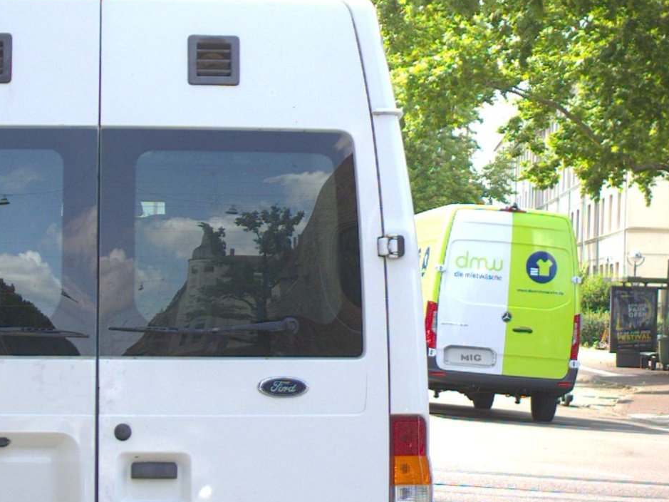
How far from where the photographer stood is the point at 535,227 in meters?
29.6

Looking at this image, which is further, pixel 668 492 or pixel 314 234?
pixel 668 492

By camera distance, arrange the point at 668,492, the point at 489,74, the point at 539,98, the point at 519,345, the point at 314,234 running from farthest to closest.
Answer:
the point at 539,98, the point at 489,74, the point at 519,345, the point at 668,492, the point at 314,234

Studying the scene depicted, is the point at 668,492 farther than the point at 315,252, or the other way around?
the point at 668,492

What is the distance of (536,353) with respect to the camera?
29520 mm

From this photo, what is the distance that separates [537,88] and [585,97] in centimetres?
123

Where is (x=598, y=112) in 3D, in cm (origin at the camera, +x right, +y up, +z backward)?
(670, 350, -6241)

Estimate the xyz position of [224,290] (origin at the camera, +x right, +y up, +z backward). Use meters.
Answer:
(-0.42, -0.15, -9.21)

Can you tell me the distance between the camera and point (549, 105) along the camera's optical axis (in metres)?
64.9

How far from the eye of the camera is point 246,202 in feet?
30.4

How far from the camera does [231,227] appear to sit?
9.37 metres

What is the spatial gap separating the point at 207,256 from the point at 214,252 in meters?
0.12

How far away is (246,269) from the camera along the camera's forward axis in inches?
369

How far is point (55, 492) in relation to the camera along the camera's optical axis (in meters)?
6.75

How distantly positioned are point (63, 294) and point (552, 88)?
51289mm

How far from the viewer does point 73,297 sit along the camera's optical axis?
915 centimetres

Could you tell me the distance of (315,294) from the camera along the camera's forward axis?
9.33 meters

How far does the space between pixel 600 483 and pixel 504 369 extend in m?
10.8

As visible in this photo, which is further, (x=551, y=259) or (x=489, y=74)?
(x=489, y=74)

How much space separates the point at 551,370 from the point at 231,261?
20.5 metres

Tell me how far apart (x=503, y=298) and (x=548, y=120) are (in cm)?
3700

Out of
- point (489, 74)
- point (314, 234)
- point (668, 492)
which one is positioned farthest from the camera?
point (489, 74)

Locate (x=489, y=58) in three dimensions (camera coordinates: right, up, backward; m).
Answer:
(3.67, 4.56, -58.47)
